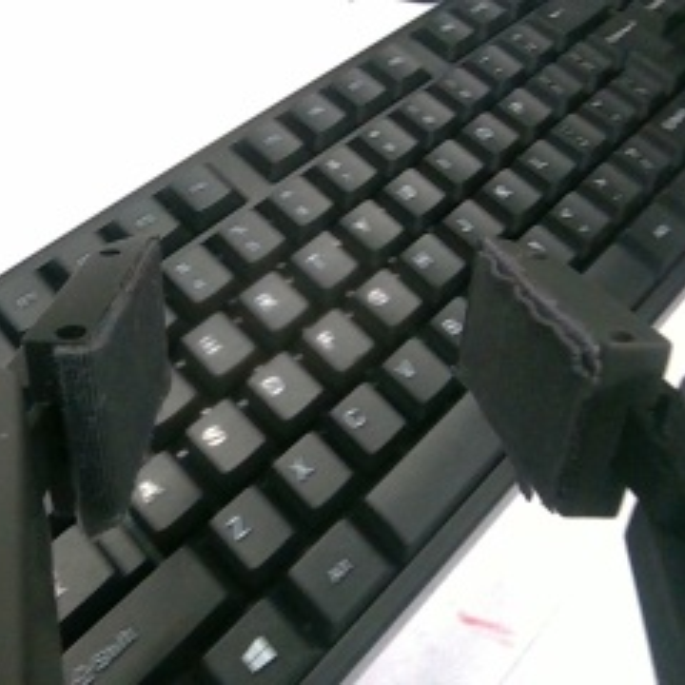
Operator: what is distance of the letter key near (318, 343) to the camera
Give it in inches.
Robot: 6.1
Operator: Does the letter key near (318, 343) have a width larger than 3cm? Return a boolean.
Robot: False
